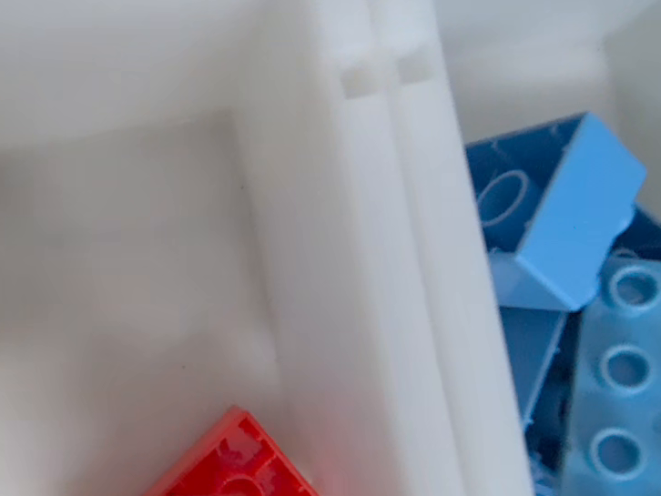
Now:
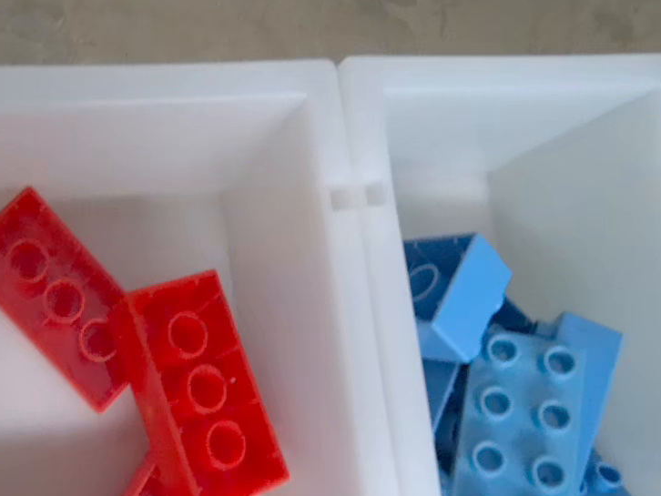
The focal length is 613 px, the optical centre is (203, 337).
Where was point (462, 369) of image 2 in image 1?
[571, 320]
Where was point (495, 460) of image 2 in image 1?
[628, 454]
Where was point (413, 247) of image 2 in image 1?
[489, 147]
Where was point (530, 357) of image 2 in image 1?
out of view
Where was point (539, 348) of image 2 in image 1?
out of view
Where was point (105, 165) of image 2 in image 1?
[46, 83]
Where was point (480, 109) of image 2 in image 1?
out of view
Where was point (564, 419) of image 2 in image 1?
out of view
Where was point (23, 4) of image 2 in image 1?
out of view
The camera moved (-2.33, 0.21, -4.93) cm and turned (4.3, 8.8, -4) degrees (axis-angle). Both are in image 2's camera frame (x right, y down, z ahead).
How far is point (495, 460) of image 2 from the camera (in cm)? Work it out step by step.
In image 1: (628, 454)
Lens distortion: small, but non-square pixels can throw off triangulation
Depth by eye ≈ 17.8 cm
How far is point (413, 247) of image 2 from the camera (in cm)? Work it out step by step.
In image 1: (489, 147)
Lens distortion: small, but non-square pixels can throw off triangulation
Depth by eye ≈ 20.2 cm
